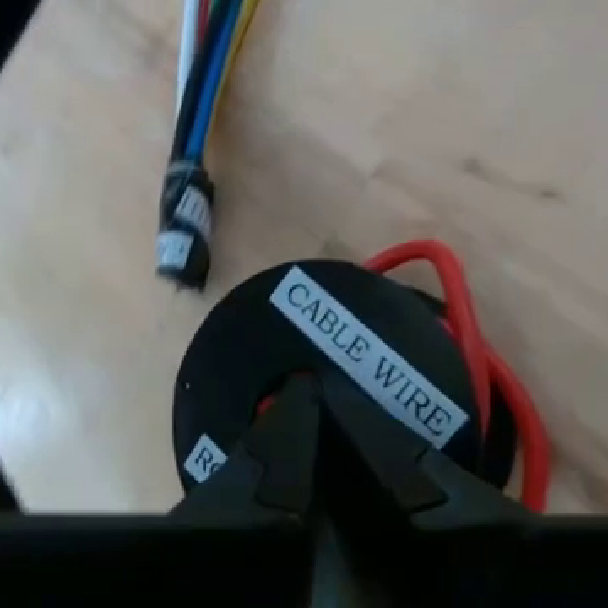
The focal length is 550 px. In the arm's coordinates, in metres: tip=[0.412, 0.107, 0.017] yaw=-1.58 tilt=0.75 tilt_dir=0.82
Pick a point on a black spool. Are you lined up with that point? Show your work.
Black spool: pixel (238, 352)
Spot straight below the gripper: (371, 389)
Gap right in the picture ~ -0.009 m
Gap up in the picture ~ 0.008 m
Picture right, in the arm's axes = (cos(yaw), sin(yaw)) = (cos(-1.58), sin(-1.58)) = (-0.009, -1.000)
Picture up, in the arm's axes = (-sin(yaw), cos(yaw)) = (1.000, -0.009)
Move = gap right * picture right + gap up * picture up = -0.009 * (-0.009, -1.000) + 0.008 * (1.000, -0.009) = (0.008, 0.009) m
Target = tip + move = (0.412, 0.107) + (0.008, 0.009) = (0.420, 0.116) m
Length of the move = sqrt(0.008**2 + 0.009**2) = 0.012 m
Lined up (within 0.02 m)? 0.012 < 0.02, so yes
